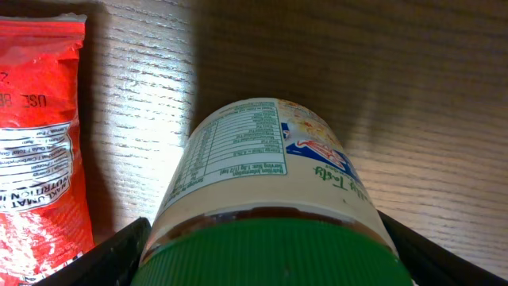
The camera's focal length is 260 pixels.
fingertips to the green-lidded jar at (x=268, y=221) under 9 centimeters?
Yes.

